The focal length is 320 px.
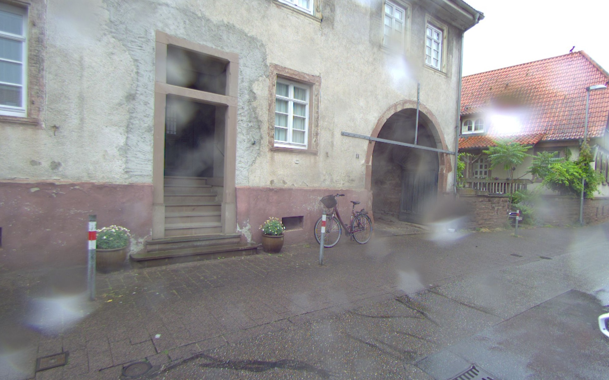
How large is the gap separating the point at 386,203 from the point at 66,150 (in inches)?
420

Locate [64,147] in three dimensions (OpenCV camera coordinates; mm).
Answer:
(-3458, -583, 4597)

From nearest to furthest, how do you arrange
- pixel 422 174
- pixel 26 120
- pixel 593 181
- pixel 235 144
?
pixel 26 120
pixel 235 144
pixel 422 174
pixel 593 181

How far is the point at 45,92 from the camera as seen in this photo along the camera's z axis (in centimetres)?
446

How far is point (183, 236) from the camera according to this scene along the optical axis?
18.8 ft

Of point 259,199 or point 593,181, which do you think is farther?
point 593,181

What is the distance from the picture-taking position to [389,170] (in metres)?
12.7

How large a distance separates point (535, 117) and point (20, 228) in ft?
74.7

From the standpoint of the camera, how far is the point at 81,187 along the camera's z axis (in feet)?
15.2

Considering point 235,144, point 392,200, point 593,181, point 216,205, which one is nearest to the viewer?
point 235,144

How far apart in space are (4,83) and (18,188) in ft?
4.73

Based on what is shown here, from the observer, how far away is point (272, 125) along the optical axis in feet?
22.6

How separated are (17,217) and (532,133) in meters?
21.2

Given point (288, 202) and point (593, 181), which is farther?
point (593, 181)

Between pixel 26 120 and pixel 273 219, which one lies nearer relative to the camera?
pixel 26 120

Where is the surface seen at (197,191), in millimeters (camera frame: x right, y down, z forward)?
(-2306, 35, 6841)

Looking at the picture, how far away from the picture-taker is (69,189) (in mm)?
4558

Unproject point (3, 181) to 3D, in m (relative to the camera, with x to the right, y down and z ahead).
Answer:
(-3.93, -0.11, 4.17)

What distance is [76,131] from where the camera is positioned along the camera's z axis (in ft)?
15.4

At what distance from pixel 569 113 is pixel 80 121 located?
866 inches

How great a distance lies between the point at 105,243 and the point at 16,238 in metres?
1.06

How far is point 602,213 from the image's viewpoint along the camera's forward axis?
20468mm

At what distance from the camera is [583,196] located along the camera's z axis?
15898 millimetres
